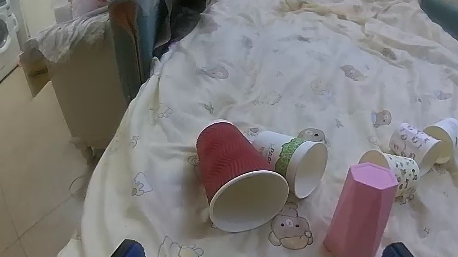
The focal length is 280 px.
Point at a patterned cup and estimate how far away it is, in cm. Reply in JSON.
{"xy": [299, 160], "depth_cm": 30.4}
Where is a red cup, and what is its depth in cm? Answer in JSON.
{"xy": [244, 193], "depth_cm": 27.5}
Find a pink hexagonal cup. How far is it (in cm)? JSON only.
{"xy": [364, 205], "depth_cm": 24.7}
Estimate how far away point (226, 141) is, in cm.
30.7
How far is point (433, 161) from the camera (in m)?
0.401
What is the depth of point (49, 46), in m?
0.588
